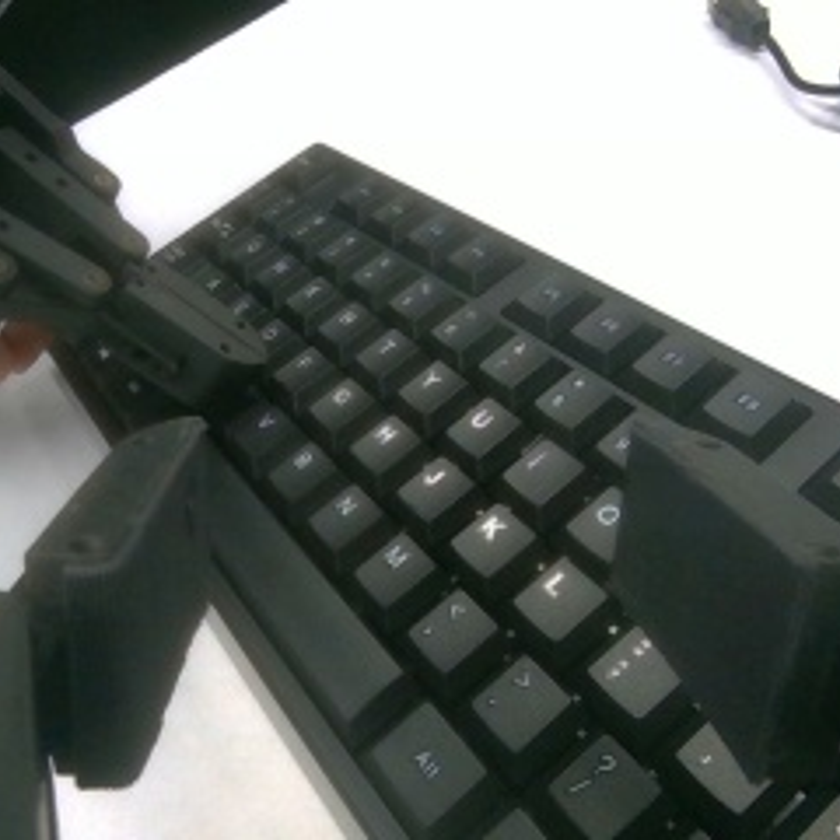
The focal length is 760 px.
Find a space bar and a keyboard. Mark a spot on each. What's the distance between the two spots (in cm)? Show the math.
Space bar: at (358, 687), depth ~ 14.8 cm
Keyboard: at (484, 698), depth ~ 13.8 cm
Difference in the image plane ~ 2.3 cm
Depth difference = 14.8 - 13.8 = 1.0 cm
Straight-line distance = sqrt(difference in the image plane**2 + depth difference**2) = sqrt(2.3**2 + 1.0**2) = 2.5 cm
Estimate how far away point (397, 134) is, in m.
0.317
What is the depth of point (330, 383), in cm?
20.4
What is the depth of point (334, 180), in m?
0.272
